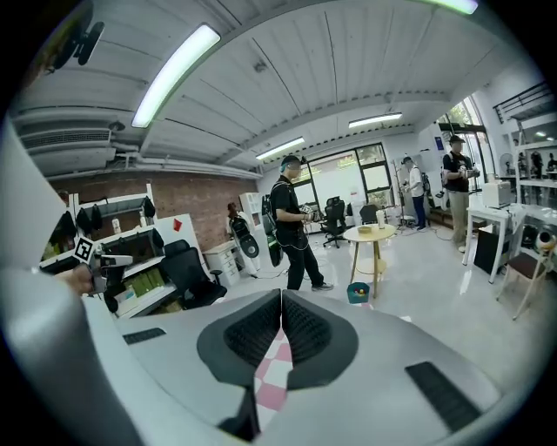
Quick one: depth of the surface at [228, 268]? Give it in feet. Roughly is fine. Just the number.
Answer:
9
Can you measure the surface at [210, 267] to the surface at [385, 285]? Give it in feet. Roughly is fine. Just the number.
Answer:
11
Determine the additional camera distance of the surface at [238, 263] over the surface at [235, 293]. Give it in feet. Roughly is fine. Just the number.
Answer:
4
